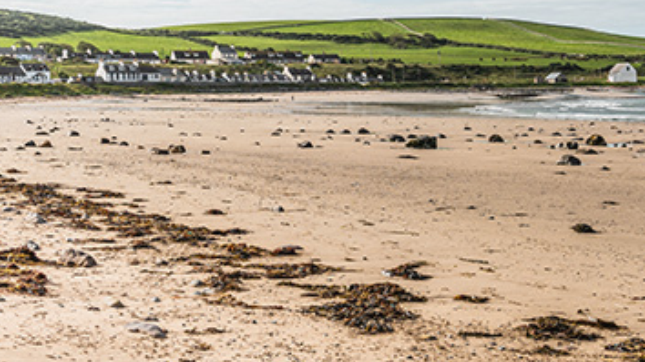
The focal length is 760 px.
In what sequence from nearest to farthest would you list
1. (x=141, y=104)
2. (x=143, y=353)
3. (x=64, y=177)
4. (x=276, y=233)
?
(x=143, y=353), (x=276, y=233), (x=64, y=177), (x=141, y=104)

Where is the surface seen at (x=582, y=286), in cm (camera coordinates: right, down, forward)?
(333, 135, 967)

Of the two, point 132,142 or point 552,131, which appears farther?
point 552,131

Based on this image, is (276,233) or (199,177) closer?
(276,233)

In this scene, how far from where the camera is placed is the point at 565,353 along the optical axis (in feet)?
23.5

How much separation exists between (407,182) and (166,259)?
1026 cm

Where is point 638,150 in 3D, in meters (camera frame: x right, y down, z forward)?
(12.33, -1.21, 29.09)

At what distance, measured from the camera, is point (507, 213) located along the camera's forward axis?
15100mm

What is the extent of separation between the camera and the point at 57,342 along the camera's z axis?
22.2ft

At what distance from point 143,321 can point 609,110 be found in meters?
60.6

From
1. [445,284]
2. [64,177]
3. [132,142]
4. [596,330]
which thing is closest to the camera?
[596,330]

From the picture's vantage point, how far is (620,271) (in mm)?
10413

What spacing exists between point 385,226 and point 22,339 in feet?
25.7

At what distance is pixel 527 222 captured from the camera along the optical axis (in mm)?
14122

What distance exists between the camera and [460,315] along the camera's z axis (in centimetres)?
832

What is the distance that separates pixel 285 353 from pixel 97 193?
36.4ft

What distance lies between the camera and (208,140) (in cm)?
3368

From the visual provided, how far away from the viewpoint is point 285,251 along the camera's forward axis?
11.3 metres

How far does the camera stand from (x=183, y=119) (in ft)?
169

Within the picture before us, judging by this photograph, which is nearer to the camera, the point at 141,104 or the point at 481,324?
the point at 481,324

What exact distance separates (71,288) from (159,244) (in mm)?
3034

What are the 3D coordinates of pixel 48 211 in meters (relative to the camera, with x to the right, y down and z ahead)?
(-5.05, 0.56, 14.26)

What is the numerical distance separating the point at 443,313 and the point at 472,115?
47942 mm
